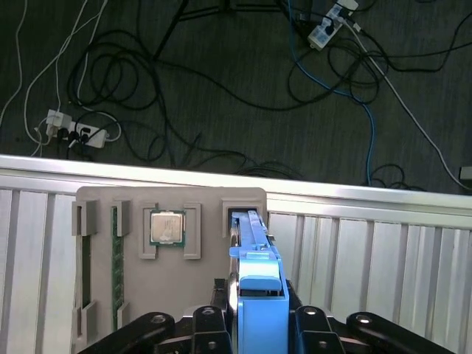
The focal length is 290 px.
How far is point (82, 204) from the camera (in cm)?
29.1
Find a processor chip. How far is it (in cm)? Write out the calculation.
Pixel: (167, 231)
Edge pixels: (150, 228), (184, 228)
Size in the image = 184 - 150 = 34 px
Actual size ≈ 3.4 cm
Depth = focal length * actual size / size in the image = 290 * 3.4 / 34 = 29.0 cm
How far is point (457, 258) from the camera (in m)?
0.322
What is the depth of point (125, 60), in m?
1.128
